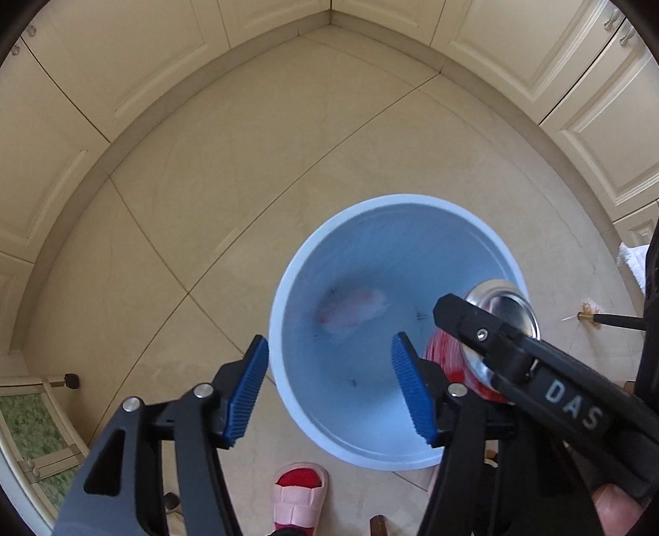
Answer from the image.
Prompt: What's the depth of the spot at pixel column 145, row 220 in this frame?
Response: 49.2 cm

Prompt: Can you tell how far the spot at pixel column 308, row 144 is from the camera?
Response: 53.6 cm

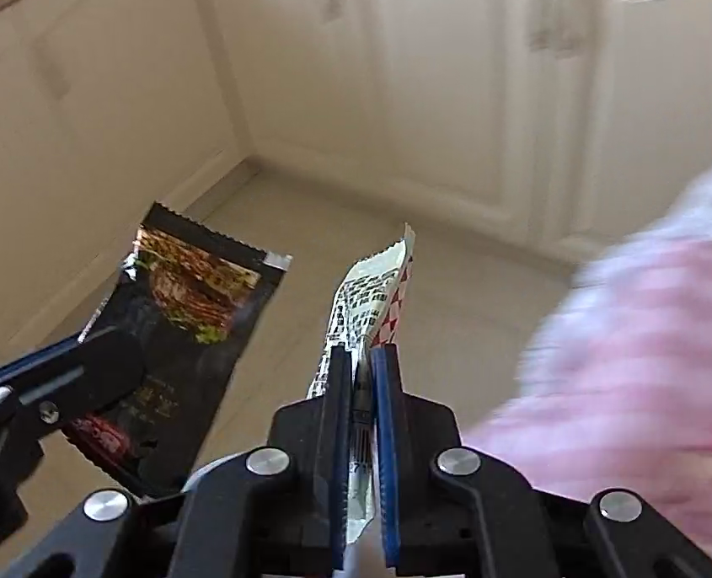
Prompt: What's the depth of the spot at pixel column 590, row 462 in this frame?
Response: 16.0 cm

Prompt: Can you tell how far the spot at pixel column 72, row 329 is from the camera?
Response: 111.4 cm

